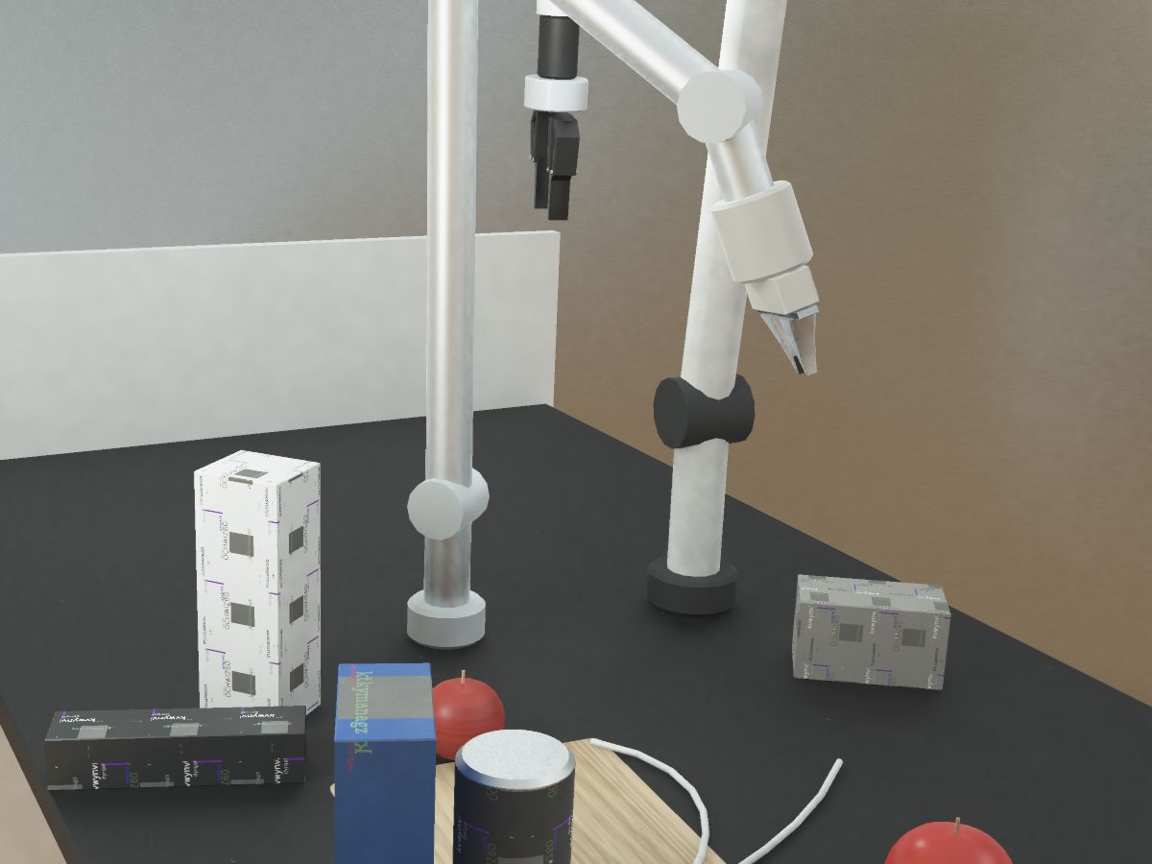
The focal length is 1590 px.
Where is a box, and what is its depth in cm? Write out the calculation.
Location: (176, 747)
Endpoints: (45, 751), (305, 743)
Apparent span = √((305 - 45)² + (751 - 743)²) = 260 px
True span ≈ 18.1 cm
Distance = focal length × true span / apparent span = 1590 × 18.1 / 260 = 110.7 cm
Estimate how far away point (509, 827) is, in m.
0.948
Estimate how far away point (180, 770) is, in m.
1.139
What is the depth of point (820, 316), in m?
3.638
